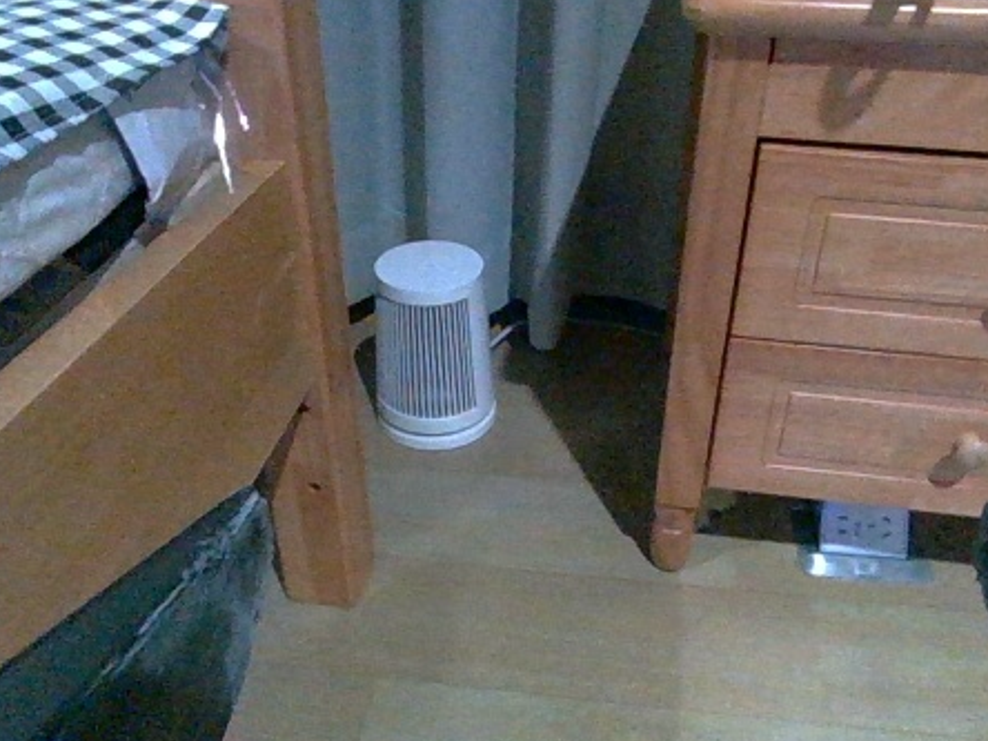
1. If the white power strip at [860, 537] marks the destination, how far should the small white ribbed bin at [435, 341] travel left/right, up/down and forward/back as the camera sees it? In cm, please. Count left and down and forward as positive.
(-38.9, 17.4, -9.4)
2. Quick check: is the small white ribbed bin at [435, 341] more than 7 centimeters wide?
Yes
